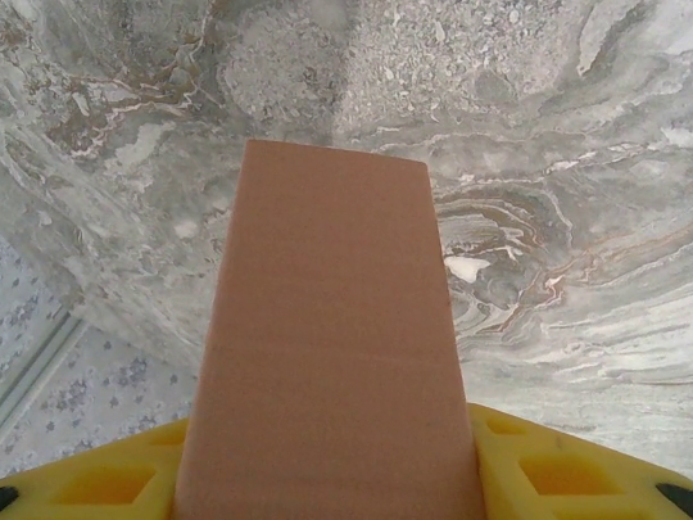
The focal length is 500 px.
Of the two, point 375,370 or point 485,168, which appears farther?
point 485,168

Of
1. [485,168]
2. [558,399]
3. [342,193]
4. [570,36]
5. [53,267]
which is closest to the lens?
[342,193]

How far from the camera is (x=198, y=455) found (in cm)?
6.8

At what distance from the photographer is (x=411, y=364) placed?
81mm

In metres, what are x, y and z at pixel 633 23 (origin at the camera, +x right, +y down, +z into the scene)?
(0.068, -0.056, 0.119)

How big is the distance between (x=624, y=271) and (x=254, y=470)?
0.560 ft

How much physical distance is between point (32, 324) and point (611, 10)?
772 mm

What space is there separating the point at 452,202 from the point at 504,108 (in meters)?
0.05

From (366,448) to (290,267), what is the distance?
0.105ft

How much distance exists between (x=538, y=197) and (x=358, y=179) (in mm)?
99

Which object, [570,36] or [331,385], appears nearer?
[331,385]

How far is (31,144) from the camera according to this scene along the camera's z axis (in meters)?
0.30

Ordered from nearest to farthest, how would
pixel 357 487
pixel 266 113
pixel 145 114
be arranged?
1. pixel 357 487
2. pixel 266 113
3. pixel 145 114

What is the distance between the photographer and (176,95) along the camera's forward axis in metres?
0.21

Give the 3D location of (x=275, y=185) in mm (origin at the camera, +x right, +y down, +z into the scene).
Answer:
(-14, -15, 97)

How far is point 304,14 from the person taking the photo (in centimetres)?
15.2

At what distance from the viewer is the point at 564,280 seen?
0.21 meters

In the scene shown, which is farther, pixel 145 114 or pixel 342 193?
pixel 145 114

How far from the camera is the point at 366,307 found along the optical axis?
0.279ft

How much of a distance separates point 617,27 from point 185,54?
5.70 inches

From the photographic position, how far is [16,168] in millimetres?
347

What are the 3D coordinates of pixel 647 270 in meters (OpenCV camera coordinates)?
(0.110, 0.004, 0.185)

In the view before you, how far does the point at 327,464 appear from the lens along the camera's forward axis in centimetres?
7.0
